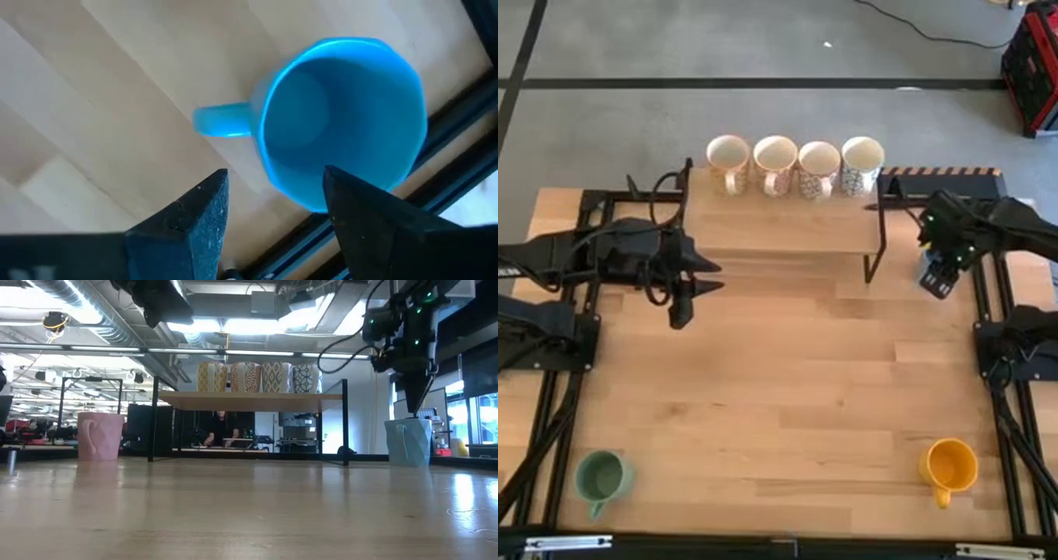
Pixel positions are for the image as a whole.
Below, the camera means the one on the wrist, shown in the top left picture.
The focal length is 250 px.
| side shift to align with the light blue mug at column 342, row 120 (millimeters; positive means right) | +60 |
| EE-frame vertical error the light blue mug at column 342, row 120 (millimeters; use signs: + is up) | +2 |
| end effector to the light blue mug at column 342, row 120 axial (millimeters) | 89 |
